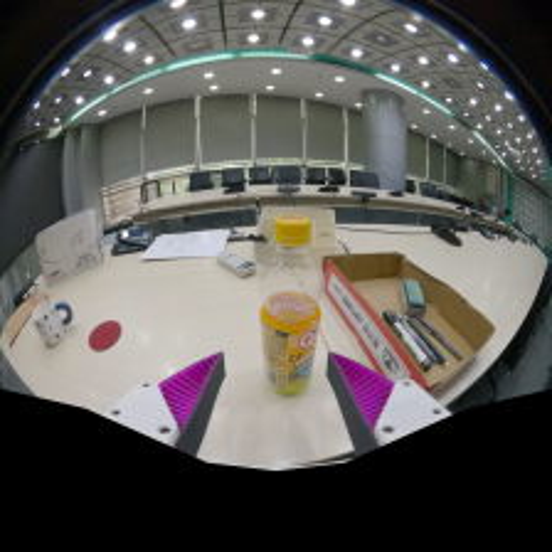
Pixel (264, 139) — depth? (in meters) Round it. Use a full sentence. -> In this image, the depth of pixel (264, 139) is roughly 4.7 m.
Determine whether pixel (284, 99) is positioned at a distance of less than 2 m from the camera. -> no
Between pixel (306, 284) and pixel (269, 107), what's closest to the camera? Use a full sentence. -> Comparing how far pixel (306, 284) and pixel (269, 107) are from the camera, the nearer is pixel (306, 284).
